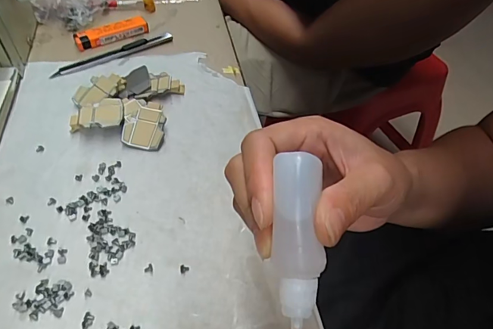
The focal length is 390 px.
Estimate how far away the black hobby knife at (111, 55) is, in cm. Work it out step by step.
Edge pixels: (50, 76), (172, 34)
True span parallel to the image plane ≈ 13.9 cm
Apparent span = √((172 - 50)² + (76 - 34)²) = 129 px
Depth = focal length × true span / apparent span = 390 × 13.9 / 129 = 42.0 cm
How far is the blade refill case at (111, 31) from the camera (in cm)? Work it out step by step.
Edge pixels: (74, 42), (147, 23)
True span parallel to the image plane ≈ 8.5 cm
Apparent span = √((147 - 74)² + (42 - 23)²) = 75 px
Depth = focal length × true span / apparent span = 390 × 8.5 / 75 = 44.2 cm
